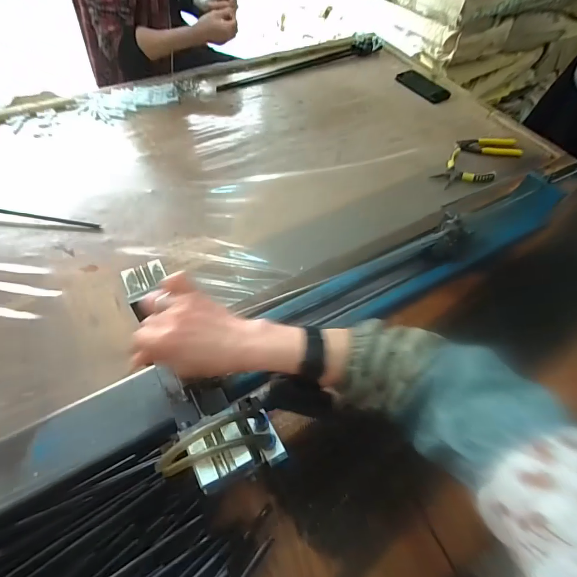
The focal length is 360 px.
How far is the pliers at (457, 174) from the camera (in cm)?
83.3
